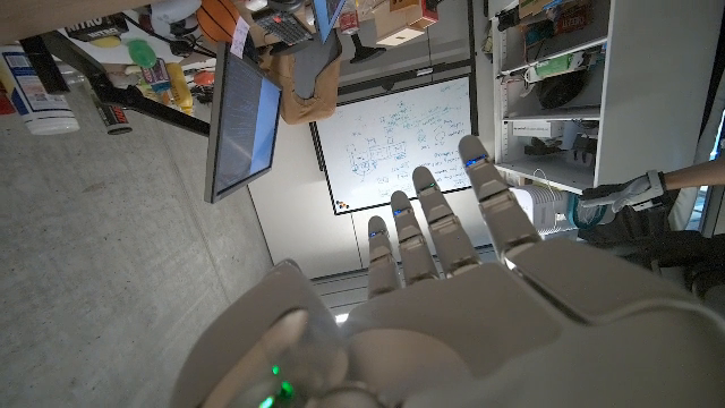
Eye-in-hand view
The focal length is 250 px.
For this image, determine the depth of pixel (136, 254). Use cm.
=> 116.7
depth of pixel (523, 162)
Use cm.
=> 189.4
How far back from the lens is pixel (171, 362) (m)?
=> 1.241
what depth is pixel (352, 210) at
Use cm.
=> 214.0
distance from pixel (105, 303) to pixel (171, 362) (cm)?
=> 42.4
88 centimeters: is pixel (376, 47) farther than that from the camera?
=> yes
